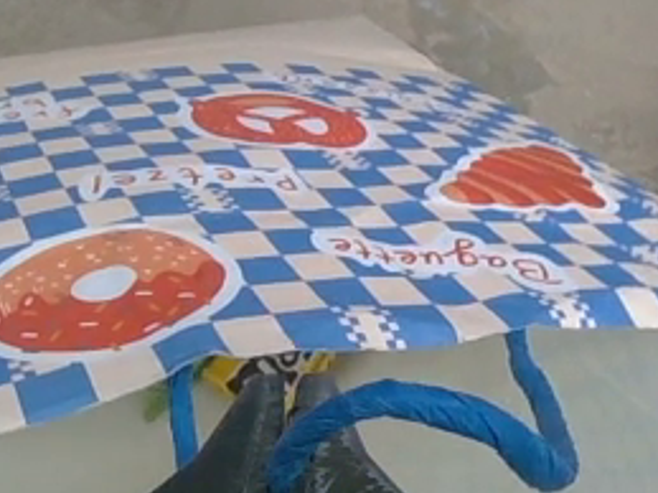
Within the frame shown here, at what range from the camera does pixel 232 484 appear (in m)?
0.098

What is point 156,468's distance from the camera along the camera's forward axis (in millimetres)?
462

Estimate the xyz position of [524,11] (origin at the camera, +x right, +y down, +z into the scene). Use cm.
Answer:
(12.0, -14.4, 60.2)

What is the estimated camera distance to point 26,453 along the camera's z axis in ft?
1.446

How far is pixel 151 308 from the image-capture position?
0.217 meters

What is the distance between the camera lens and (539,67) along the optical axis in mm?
601

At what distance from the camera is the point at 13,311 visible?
0.718 feet

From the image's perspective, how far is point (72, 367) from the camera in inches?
7.91

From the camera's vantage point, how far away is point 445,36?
0.573 m

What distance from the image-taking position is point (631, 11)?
0.640 metres
